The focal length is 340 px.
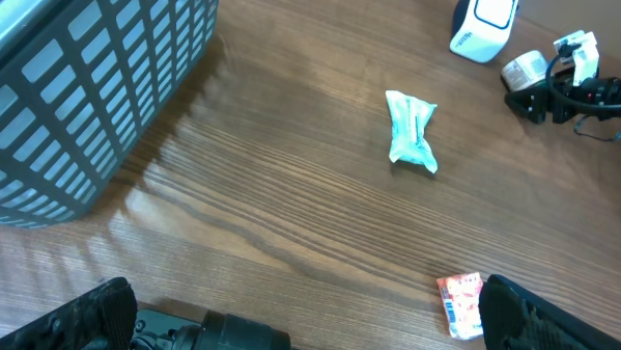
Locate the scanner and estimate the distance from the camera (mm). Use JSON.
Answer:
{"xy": [486, 22], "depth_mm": 578}

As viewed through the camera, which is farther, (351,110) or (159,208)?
(351,110)

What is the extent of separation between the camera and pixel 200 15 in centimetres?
36.8

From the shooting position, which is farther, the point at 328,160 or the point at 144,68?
the point at 328,160

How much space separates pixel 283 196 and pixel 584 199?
52.9 centimetres

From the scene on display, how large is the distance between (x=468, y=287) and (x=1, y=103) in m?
0.483

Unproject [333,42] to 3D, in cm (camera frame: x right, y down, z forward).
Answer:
(3.8, -22.1, 56.0)

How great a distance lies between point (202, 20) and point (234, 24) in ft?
0.493

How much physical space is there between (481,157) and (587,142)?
0.846 ft

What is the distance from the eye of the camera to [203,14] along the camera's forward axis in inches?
14.84

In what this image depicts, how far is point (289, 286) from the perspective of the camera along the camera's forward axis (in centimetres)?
40.6

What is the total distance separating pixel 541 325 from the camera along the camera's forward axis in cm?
7.0

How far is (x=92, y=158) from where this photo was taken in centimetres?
31.0

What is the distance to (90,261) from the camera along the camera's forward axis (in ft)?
1.191

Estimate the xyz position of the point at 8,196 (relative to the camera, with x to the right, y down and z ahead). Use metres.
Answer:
(-0.206, 0.015, 0.227)

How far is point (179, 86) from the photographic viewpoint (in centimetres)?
46.0

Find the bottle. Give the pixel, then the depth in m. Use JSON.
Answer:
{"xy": [525, 69], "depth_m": 0.582}

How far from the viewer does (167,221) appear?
1.301ft

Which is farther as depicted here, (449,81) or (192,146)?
(449,81)
